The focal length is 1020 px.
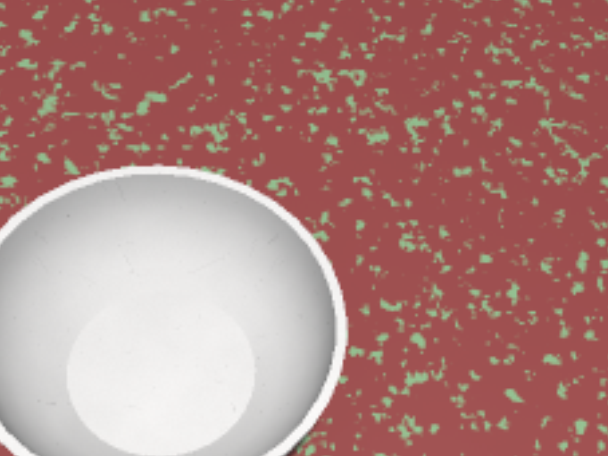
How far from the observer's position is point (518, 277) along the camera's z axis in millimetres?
347

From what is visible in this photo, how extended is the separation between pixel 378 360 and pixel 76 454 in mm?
97

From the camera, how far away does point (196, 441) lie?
300mm

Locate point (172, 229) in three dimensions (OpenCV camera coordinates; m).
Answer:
(-0.040, 0.001, 0.324)

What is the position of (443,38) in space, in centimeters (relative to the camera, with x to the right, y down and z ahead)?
(5.5, -7.4, 40.5)

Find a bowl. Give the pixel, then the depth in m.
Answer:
[151,333], 0.319 m

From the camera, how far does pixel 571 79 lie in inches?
15.79

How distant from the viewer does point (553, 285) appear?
13.66 inches

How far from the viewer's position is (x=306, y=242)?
0.303 metres

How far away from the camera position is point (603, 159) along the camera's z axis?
1.248ft

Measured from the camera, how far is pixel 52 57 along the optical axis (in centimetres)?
38.0

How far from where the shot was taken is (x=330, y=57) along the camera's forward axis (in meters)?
0.394
